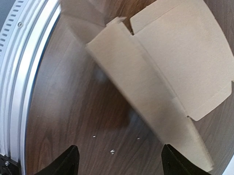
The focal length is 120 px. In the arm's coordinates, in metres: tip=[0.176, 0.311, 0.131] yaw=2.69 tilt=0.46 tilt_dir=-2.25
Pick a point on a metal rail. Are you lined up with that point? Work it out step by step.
Metal rail: pixel (14, 72)
Spot straight below the gripper: (112, 120)
Gap right in the image ≈ -0.185 m
Gap up in the image ≈ 0.087 m
Image right, in the arm's axes = (cos(yaw), sin(yaw)) = (cos(2.69), sin(2.69)) = (-0.900, 0.436)
Image up, in the arm's axes = (-sin(yaw), cos(yaw)) = (-0.436, -0.900)
Move = gap right · image right + gap up · image up = -0.185 · (-0.900, 0.436) + 0.087 · (-0.436, -0.900) = (0.129, -0.159) m
Goal = tip + move = (0.176, 0.311) + (0.129, -0.159) = (0.305, 0.152) m
Length of the move = √(0.129² + (-0.159)²) = 0.205 m
Lined up (within 0.02 m)? 0.205 ≥ 0.02, so no
